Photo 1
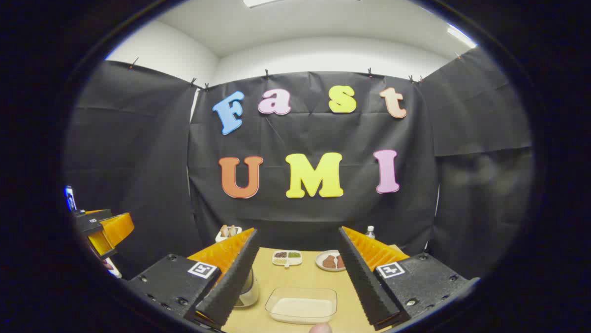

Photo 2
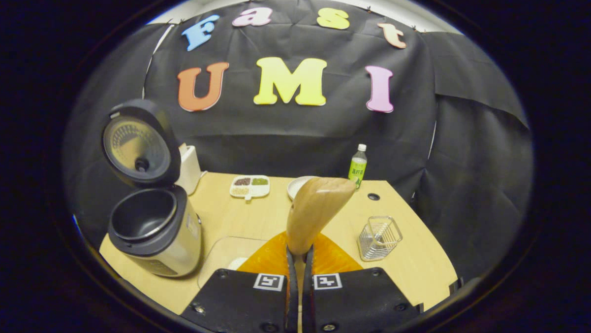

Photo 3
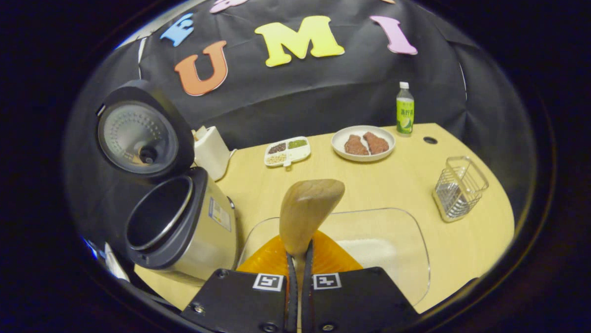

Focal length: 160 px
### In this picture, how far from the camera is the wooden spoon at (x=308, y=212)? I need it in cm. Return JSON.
{"answer_cm": 8.5}

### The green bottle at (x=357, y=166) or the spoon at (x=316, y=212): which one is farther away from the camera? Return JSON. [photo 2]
{"answer": "green bottle"}

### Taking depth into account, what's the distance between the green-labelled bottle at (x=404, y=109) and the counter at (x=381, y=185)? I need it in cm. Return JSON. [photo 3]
{"answer_cm": 30.9}

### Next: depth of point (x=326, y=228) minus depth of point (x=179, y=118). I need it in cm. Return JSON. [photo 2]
{"answer_cm": -24.3}

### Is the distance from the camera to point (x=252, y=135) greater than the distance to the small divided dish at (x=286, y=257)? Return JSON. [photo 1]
{"answer": true}

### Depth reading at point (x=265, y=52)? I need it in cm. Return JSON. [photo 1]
{"answer_cm": 154.1}

